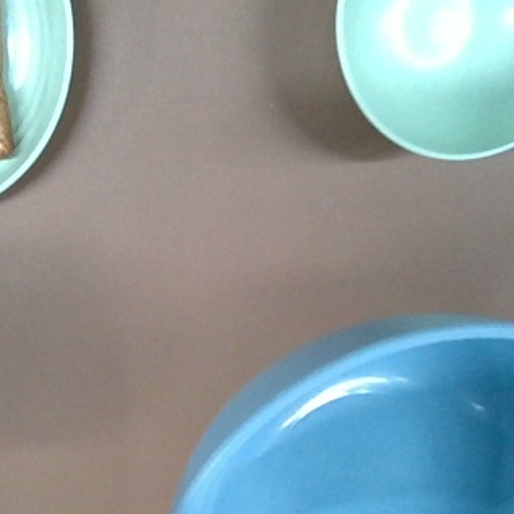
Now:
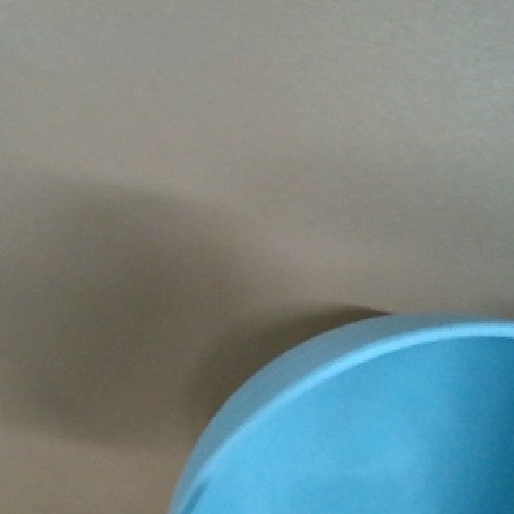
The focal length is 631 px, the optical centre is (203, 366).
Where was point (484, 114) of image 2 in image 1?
out of view
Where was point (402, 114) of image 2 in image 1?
out of view
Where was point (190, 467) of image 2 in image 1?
moved
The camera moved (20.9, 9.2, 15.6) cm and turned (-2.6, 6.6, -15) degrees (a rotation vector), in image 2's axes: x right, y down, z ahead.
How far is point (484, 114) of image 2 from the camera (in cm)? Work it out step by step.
Same point in image 1: out of view, so can't triangulate
Estimated depth: about 27.8 cm
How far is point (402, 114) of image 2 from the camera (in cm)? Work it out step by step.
Same point in image 1: out of view, so can't triangulate
Estimated depth: about 27.8 cm
